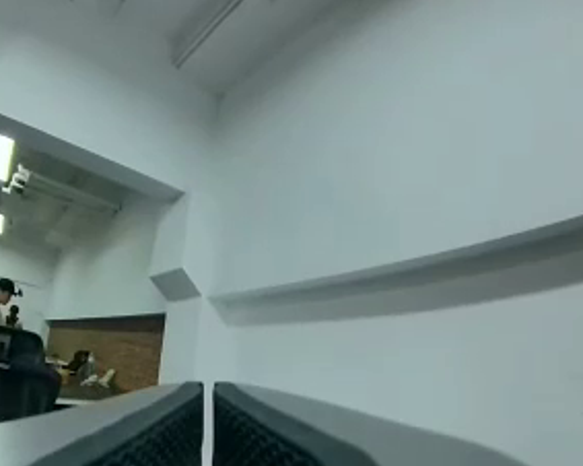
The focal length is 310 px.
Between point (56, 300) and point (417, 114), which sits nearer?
point (417, 114)

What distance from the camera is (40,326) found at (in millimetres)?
5071

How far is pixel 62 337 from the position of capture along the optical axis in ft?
14.343

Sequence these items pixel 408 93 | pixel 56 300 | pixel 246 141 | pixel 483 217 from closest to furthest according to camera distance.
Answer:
pixel 483 217
pixel 408 93
pixel 246 141
pixel 56 300

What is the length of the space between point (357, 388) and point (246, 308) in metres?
0.780

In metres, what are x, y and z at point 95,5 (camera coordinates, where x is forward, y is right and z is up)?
(1.614, -1.306, 1.665)

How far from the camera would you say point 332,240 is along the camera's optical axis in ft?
4.319

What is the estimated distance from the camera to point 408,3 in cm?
138.4

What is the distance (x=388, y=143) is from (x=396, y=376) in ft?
2.940

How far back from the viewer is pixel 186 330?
1.728 metres

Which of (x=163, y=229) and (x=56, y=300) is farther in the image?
(x=56, y=300)

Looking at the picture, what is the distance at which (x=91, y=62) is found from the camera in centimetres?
156.1

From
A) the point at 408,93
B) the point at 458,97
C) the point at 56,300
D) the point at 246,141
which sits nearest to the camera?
the point at 458,97

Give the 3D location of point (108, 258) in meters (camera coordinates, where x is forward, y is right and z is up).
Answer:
(3.392, -2.242, -0.341)

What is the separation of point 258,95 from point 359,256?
1424mm

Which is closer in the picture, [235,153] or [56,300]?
[235,153]

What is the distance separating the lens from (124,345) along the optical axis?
2.726m

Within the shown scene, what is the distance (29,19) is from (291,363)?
2521 millimetres

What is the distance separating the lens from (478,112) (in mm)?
1048

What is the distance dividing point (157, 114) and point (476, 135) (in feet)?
6.028

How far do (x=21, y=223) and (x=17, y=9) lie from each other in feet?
17.064

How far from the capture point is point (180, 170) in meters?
1.956

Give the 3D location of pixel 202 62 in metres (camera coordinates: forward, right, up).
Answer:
(2.109, -0.621, 1.302)
